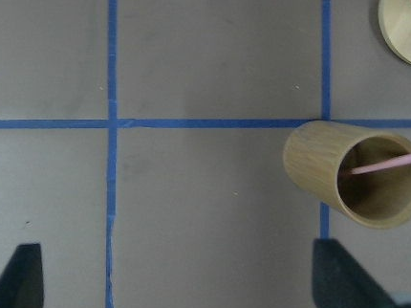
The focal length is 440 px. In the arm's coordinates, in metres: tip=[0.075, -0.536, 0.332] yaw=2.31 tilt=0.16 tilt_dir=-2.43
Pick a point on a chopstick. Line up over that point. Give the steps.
Chopstick: pixel (400, 160)
Going straight down, the gripper lands at: (152, 158)
Offset right in the image ≈ 0.209 m
Offset up in the image ≈ 0.005 m
Image right, in the arm's axes = (cos(yaw), sin(yaw)) = (cos(2.31), sin(2.31)) = (-0.674, 0.739)
Image up, in the arm's axes = (-sin(yaw), cos(yaw)) = (-0.739, -0.674)
Move = offset right * image right + offset up * image up = 0.209 * (-0.674, 0.739) + 0.005 * (-0.739, -0.674) = (-0.145, 0.151) m
Target = tip + move = (0.075, -0.536) + (-0.145, 0.151) = (-0.070, -0.385) m
Distance to move = sqrt((-0.145)^2 + 0.151^2) = 0.209 m
Lined up already (within 0.02 m)? 0.209 >= 0.02, so no
